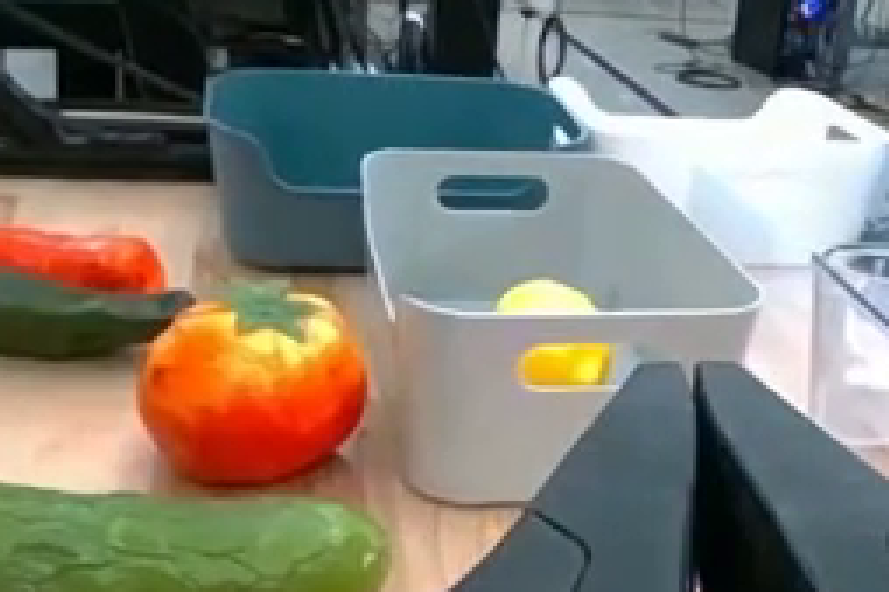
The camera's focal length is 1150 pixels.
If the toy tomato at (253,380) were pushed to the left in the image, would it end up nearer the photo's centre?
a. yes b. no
b
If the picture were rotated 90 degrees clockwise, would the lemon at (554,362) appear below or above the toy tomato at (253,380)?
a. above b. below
b
